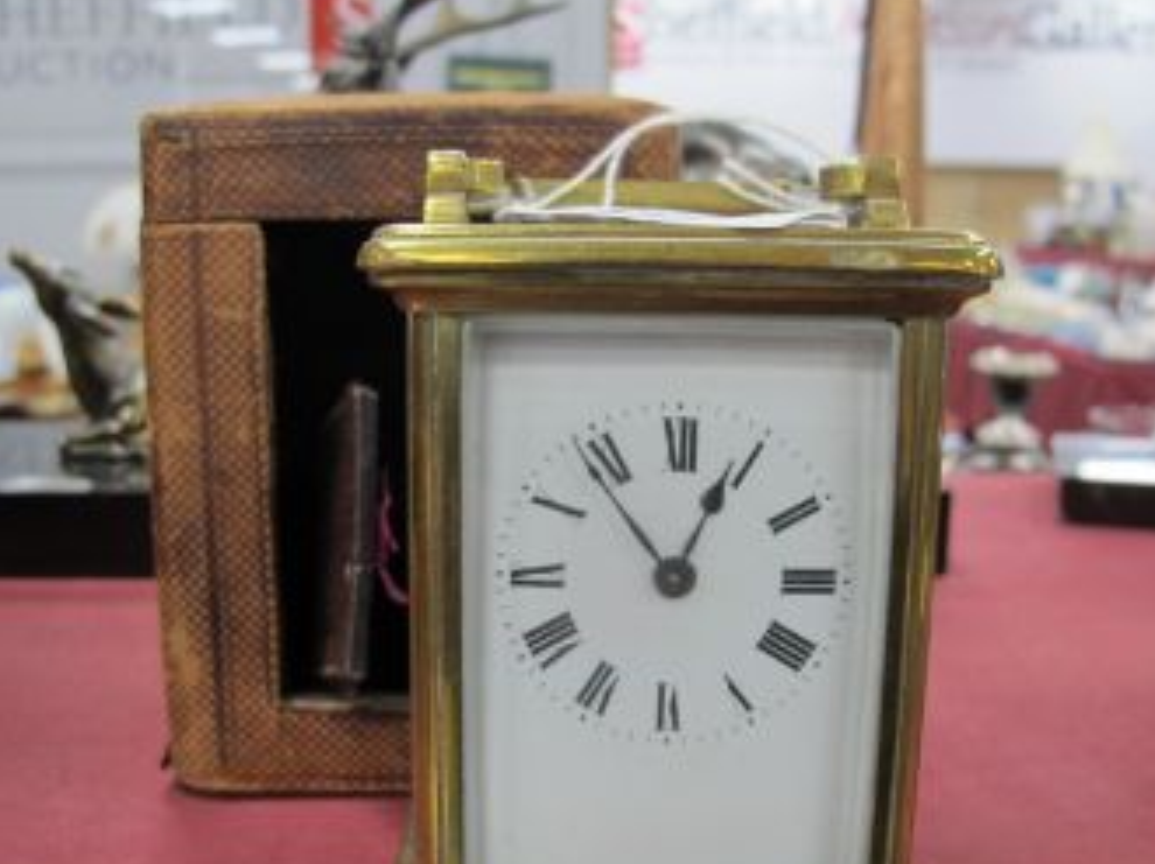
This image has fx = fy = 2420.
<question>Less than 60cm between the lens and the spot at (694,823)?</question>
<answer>Yes</answer>
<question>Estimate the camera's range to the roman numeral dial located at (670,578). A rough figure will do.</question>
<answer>~32cm</answer>
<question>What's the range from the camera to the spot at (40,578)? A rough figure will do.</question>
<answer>~59cm</answer>
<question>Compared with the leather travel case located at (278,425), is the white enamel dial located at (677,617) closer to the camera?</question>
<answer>Yes</answer>
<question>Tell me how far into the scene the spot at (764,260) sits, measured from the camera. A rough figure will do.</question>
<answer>~31cm</answer>
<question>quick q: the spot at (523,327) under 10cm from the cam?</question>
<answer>No</answer>
